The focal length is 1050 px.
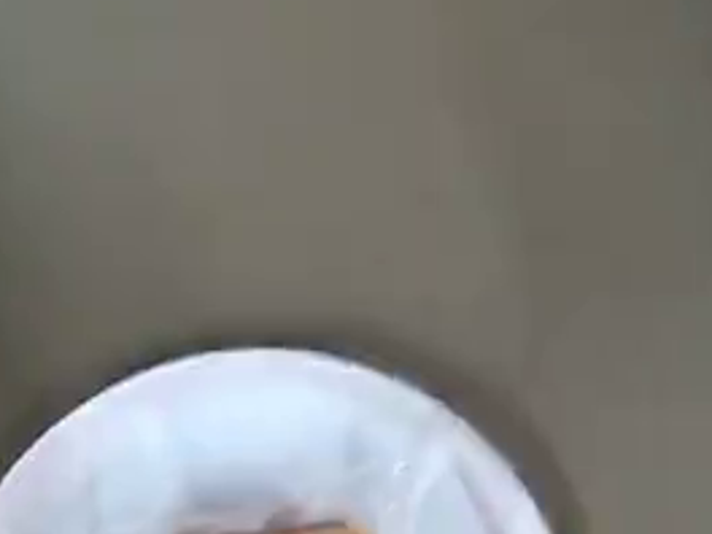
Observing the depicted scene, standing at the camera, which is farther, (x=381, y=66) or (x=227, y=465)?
(x=381, y=66)

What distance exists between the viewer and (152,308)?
33.5cm

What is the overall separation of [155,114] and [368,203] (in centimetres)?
7.5

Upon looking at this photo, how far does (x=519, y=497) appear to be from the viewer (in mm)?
303

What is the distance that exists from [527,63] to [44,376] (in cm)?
18.4

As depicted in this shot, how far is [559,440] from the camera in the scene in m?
0.321

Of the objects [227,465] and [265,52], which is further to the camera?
[265,52]

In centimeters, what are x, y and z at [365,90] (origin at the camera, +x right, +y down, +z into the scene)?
(0.3, -5.7, 34.0)

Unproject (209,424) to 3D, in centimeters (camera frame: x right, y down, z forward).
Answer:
(-4.4, 4.8, 31.9)

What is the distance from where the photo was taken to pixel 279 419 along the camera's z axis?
0.317 m

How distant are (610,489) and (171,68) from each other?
194 millimetres

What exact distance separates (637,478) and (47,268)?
0.198 metres

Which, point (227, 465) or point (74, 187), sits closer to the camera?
point (227, 465)

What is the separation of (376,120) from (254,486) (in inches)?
4.80

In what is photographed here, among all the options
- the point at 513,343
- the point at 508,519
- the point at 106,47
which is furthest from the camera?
the point at 106,47

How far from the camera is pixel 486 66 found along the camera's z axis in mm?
339

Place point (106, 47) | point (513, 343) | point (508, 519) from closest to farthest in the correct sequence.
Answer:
point (508, 519)
point (513, 343)
point (106, 47)

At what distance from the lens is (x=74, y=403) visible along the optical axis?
13.07 inches

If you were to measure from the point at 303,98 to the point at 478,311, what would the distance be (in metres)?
0.089

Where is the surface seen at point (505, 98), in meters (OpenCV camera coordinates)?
(0.048, -0.054, 0.337)

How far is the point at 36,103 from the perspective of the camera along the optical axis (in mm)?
346

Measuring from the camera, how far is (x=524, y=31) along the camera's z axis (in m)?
0.339

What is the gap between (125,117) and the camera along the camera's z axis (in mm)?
344
